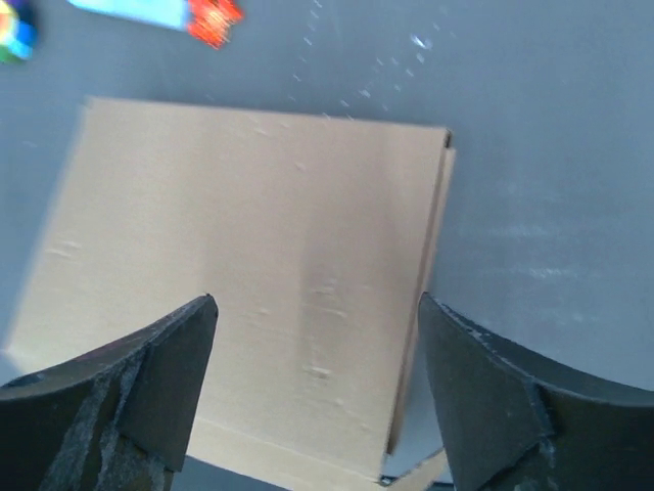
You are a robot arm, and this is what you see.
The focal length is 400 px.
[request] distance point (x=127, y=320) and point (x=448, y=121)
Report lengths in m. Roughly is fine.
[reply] 0.25 m
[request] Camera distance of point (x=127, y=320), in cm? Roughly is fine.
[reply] 24 cm
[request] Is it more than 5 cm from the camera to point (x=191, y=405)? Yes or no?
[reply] yes
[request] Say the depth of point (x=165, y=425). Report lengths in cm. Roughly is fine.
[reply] 10 cm
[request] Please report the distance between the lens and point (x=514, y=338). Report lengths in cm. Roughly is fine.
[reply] 27 cm
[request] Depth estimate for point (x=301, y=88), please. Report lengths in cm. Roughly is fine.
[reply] 30 cm
